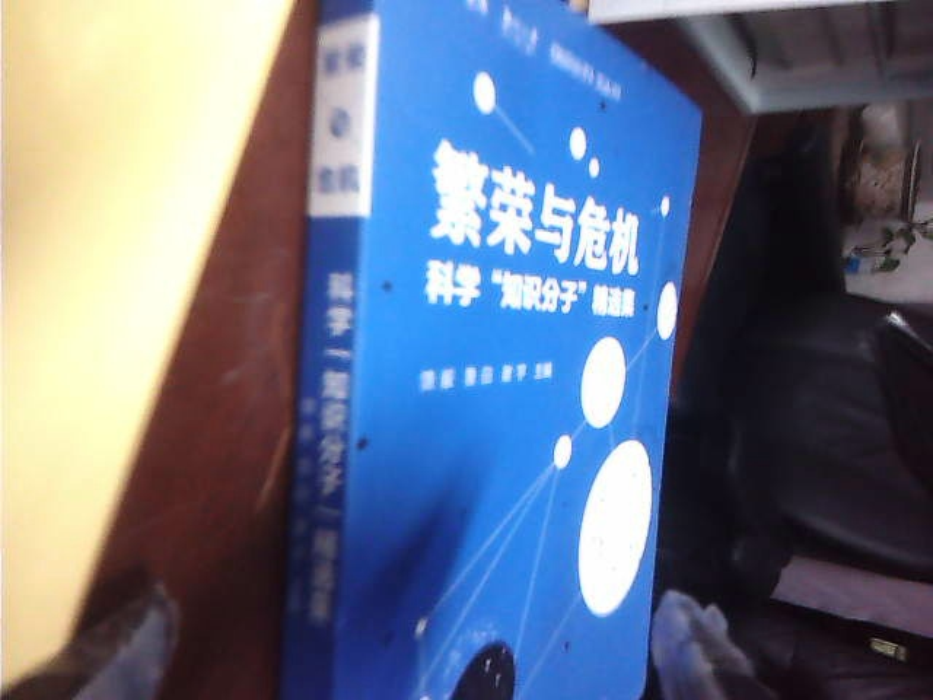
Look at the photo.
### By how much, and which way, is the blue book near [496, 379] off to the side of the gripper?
To be in line with the blue book near [496, 379], the fingertips should slide 13 mm right.

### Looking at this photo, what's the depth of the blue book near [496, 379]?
Along the camera's viewing axis, the blue book near [496, 379] is 152 mm out.

